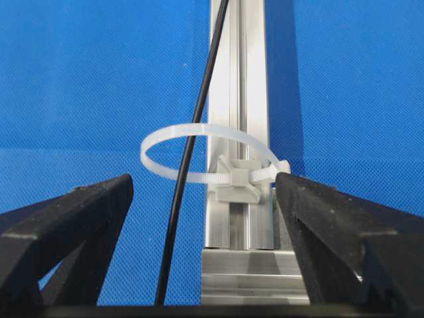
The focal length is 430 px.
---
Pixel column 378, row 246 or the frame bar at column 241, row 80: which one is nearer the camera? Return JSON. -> {"estimate": "pixel column 378, row 246"}
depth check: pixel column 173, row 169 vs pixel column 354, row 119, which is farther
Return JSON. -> {"estimate": "pixel column 354, row 119"}
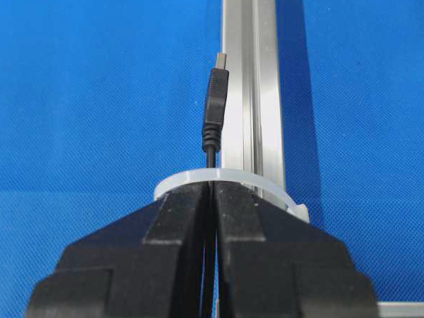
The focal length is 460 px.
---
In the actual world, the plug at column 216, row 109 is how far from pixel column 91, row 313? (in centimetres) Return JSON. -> {"estimate_cm": 10.9}
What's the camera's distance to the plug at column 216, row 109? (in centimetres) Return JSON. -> {"estimate_cm": 16.4}
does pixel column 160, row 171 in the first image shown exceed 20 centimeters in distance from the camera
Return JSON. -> {"estimate": false}
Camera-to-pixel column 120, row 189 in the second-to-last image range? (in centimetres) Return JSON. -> {"estimate_cm": 14.2}
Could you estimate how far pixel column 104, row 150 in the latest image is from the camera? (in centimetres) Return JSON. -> {"estimate_cm": 24.2}
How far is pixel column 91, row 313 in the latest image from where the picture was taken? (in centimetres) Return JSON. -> {"estimate_cm": 6.3}
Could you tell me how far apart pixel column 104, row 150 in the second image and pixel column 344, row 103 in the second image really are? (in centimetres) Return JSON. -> {"estimate_cm": 13.3}
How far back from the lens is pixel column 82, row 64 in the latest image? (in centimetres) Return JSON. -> {"estimate_cm": 27.1}
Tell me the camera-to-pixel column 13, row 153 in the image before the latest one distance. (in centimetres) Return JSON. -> {"estimate_cm": 22.4}
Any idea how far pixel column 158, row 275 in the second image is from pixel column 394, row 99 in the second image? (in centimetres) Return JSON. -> {"estimate_cm": 22.2}
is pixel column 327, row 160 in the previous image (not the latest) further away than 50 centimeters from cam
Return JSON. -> {"estimate": false}
